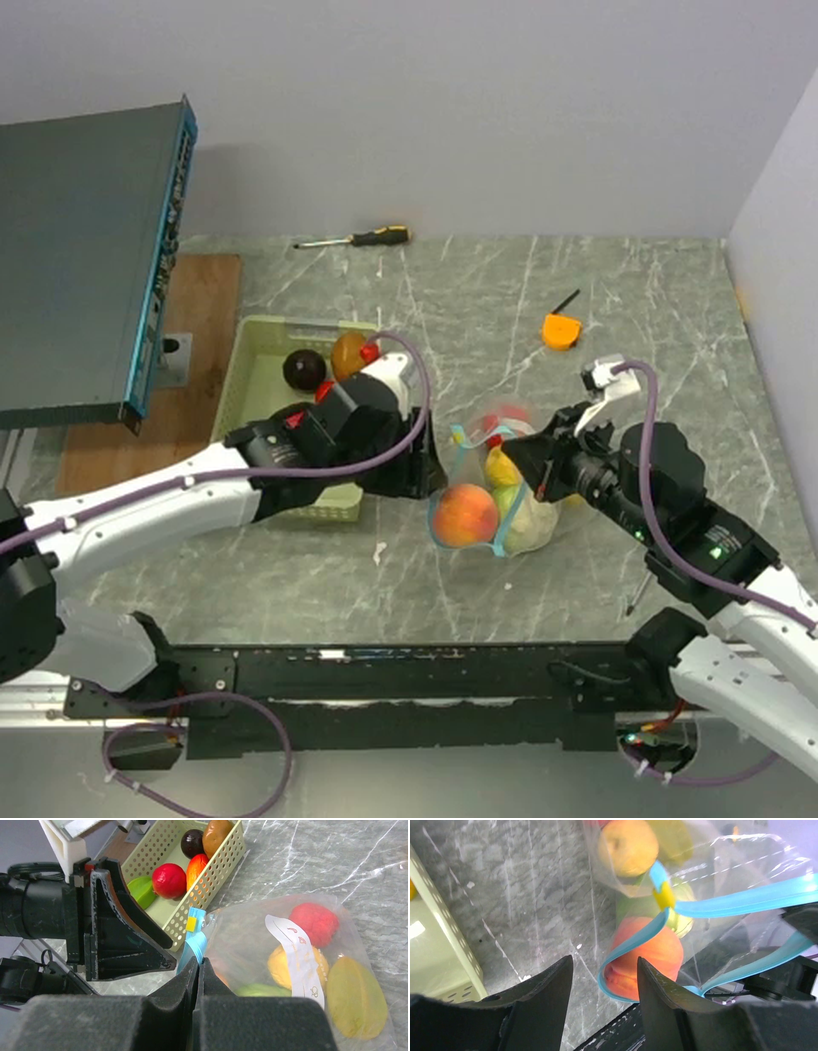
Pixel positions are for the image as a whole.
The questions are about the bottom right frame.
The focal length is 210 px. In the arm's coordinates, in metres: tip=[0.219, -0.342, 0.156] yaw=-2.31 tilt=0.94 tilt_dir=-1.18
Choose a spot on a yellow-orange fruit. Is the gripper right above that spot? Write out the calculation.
Yellow-orange fruit: at (629, 846)
Spot straight below the gripper: (554, 943)
Offset right in the picture ≈ 0.072 m
Offset up in the picture ≈ 0.117 m
Picture right, in the arm's axes = (cos(yaw), sin(yaw)) = (cos(-2.31), sin(-2.31)) = (-0.674, -0.739)
Picture up, in the arm's axes = (-sin(yaw), cos(yaw)) = (0.739, -0.674)
Move = offset right × picture right + offset up × picture up = 0.072 × (-0.674, -0.739) + 0.117 × (0.739, -0.674) = (0.038, -0.132) m
Target = tip + move = (0.219, -0.342) + (0.038, -0.132) = (0.257, -0.474) m
Length of the move = √(0.038² + (-0.132)²) = 0.137 m
Lined up (within 0.02 m)? 0.137 ≥ 0.02, so no
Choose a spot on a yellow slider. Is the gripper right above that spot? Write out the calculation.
Yellow slider: at (664, 896)
Spot straight below the gripper: (554, 943)
Offset right in the picture ≈ 0.012 m
Offset up in the picture ≈ 0.042 m
Picture right, in the arm's axes = (cos(yaw), sin(yaw)) = (cos(-2.31), sin(-2.31)) = (-0.674, -0.739)
Picture up, in the arm's axes = (-sin(yaw), cos(yaw)) = (0.739, -0.674)
Move = offset right × picture right + offset up × picture up = 0.012 × (-0.674, -0.739) + 0.042 × (0.739, -0.674) = (0.023, -0.037) m
Target = tip + move = (0.219, -0.342) + (0.023, -0.037) = (0.242, -0.379) m
Length of the move = √(0.023² + (-0.037)²) = 0.044 m
Lined up (within 0.02 m)? 0.044 ≥ 0.02, so no
